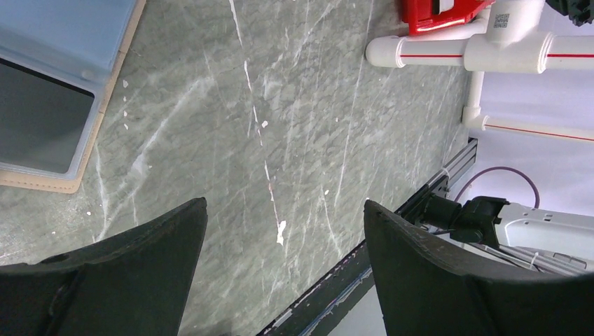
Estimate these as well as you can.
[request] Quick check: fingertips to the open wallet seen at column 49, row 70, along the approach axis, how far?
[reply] ~7.1 cm
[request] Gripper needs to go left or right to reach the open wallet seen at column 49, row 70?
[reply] Left
